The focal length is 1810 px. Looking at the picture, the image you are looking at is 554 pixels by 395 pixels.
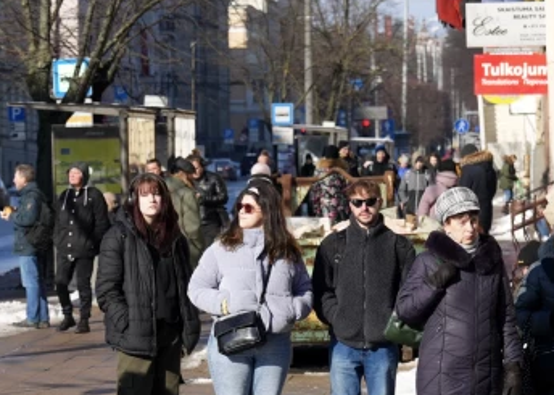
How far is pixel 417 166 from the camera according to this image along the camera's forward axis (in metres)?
35.6

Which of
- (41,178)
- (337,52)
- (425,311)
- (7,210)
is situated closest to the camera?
(425,311)

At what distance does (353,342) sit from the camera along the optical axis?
877 centimetres

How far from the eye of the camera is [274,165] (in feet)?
142

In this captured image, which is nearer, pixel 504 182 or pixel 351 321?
pixel 351 321

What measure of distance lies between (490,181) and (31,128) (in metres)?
58.6

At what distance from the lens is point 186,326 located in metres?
9.14

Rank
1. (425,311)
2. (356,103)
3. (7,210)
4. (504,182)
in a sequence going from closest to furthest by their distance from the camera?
(425,311) < (7,210) < (504,182) < (356,103)

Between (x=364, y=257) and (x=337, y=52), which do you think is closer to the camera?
(x=364, y=257)

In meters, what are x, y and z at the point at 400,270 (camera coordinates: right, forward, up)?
(0.60, 8.85, -0.35)

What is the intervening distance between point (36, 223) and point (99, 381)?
433 cm

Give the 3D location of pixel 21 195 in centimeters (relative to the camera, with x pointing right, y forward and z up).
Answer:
(-264, 1883, 2)

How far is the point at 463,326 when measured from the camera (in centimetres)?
773

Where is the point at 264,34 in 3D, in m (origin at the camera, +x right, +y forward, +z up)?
(-0.46, 68.52, 6.16)

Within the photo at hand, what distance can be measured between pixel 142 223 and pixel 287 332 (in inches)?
36.8

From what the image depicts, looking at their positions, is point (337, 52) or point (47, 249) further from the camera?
point (337, 52)

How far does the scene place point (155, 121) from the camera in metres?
26.3

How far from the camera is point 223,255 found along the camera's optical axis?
8848 mm

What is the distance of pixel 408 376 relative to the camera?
13460 millimetres

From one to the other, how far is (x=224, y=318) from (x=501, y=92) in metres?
15.1

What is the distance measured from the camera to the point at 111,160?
24.3 m

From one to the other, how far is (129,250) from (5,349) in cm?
841

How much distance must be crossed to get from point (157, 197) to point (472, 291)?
2000 mm
